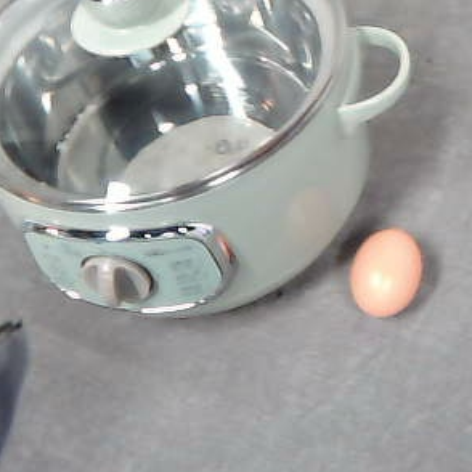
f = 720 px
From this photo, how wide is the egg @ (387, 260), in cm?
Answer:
I'd say 4.3 centimetres.
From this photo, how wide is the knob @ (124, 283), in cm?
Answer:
I'd say 3.7 centimetres.
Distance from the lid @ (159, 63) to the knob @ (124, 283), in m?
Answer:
Looks like 0.191 metres.
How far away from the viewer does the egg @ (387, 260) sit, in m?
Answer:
Estimated at 0.437 metres.
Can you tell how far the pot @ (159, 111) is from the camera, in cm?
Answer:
Approximately 54.3 centimetres.
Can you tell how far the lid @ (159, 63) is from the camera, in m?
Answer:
Maybe 0.521 metres.
